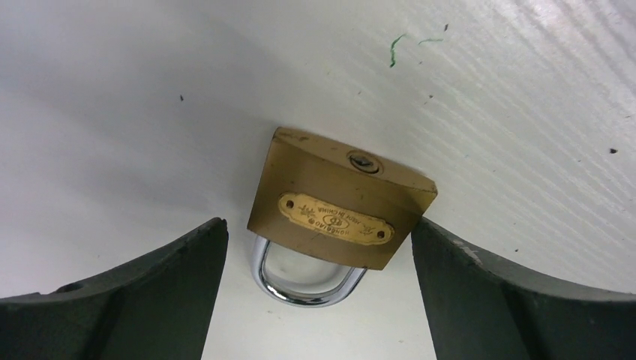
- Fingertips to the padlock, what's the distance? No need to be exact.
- 3 cm
